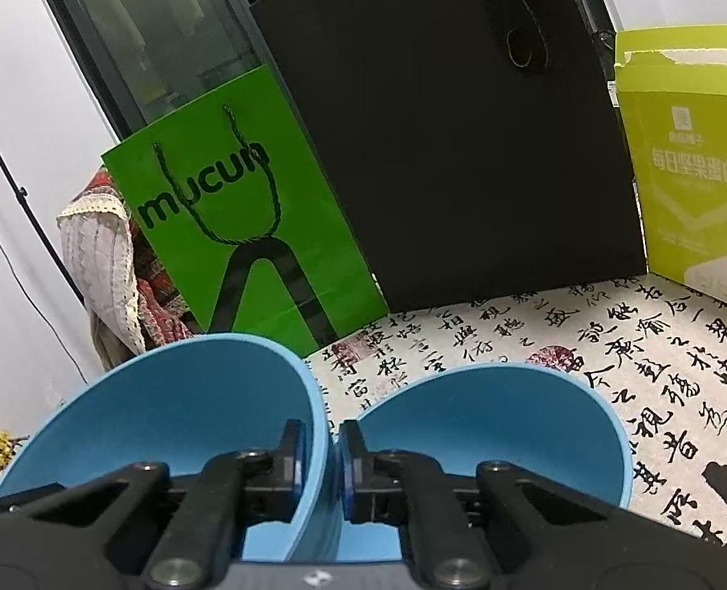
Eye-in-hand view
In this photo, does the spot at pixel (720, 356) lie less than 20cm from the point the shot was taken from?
no

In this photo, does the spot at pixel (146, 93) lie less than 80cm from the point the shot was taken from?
no

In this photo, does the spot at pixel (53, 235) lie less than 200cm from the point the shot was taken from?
yes

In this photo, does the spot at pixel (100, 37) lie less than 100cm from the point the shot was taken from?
no

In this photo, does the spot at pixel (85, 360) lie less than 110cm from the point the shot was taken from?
no

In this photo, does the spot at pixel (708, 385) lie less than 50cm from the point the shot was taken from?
yes

